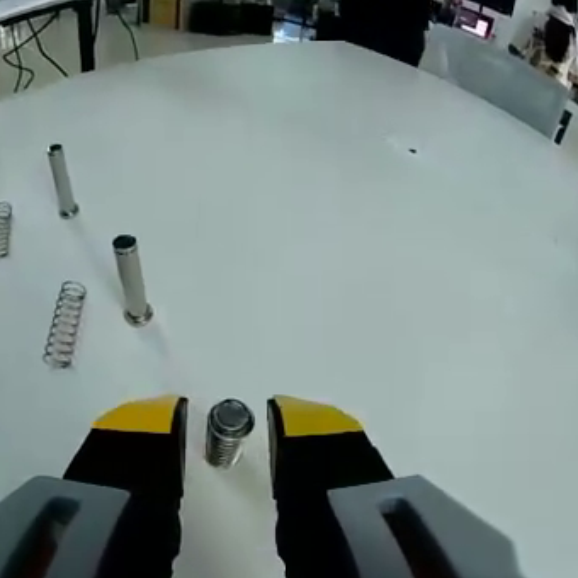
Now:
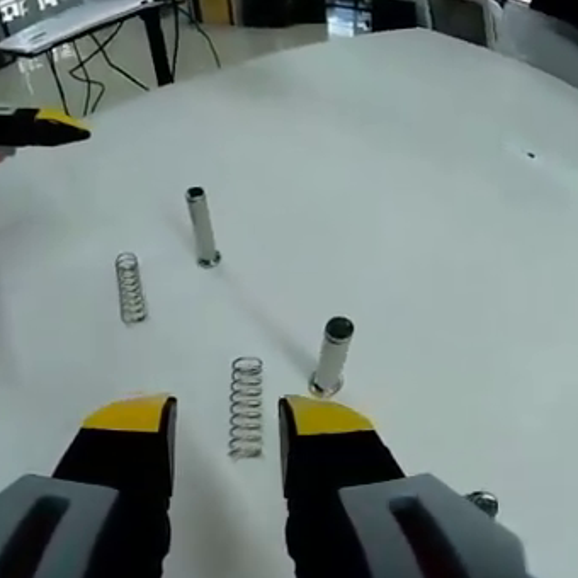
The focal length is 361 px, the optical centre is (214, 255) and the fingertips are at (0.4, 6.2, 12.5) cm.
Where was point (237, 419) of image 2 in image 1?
[57, 334]
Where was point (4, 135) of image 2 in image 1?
out of view
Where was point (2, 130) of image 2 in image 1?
out of view
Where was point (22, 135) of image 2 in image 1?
out of view
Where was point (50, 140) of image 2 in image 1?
out of view
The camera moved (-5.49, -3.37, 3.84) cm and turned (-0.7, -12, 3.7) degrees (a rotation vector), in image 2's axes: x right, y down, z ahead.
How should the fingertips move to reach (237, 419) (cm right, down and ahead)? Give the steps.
Match in image 1: (57, 334)
Lens distortion: too large to triangulate
Depth by eye: about 16.1 cm
Right of the camera: about 1.1 cm
Down from the camera: about 7.9 cm
Offset = (right, down, depth) - fingertips = (1.1, 7.9, 16.1) - (0.4, 6.2, 12.5) = (0.7, 1.7, 3.6) cm
Between the fingers? no
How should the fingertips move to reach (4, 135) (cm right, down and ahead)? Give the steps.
Match in image 1: out of view, so can't triangulate
Depth by eye: about 23.2 cm
Right of the camera: about -16.1 cm
Down from the camera: about -9.2 cm
Offset = (right, down, depth) - fingertips = (-16.1, -9.2, 23.2) - (0.4, 6.2, 12.5) = (-16.5, -15.4, 10.7) cm
Between the fingers? no
